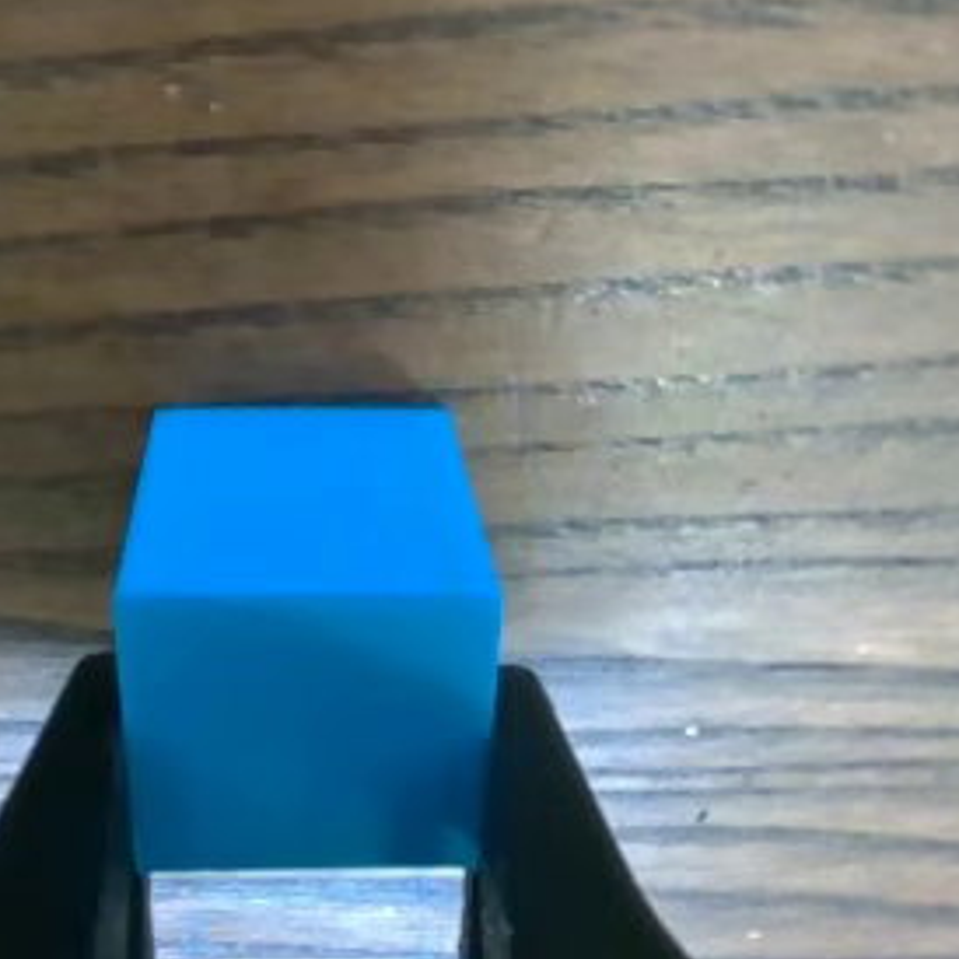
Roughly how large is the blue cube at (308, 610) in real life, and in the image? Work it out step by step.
True size ≈ 3.5 cm
Endpoints: (308, 407), (308, 866)
Apparent size = 866 - 407 = 459 px
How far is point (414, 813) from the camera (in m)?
0.079
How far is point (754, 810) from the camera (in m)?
0.119
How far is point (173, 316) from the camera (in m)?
0.096
